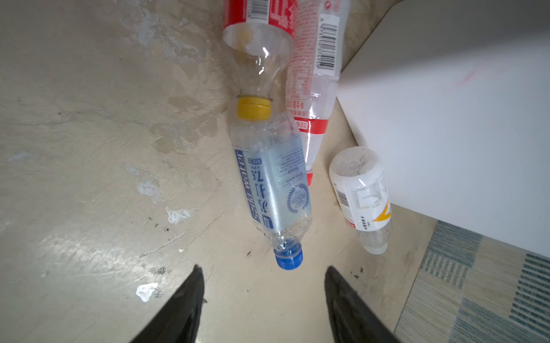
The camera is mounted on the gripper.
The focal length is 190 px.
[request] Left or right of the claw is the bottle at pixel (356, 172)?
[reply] right
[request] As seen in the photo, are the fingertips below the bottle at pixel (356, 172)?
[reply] yes
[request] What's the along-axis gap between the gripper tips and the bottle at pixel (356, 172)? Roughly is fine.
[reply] 6 in
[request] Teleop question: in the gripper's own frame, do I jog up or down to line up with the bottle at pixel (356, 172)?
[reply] down
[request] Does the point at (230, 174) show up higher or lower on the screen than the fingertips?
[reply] higher
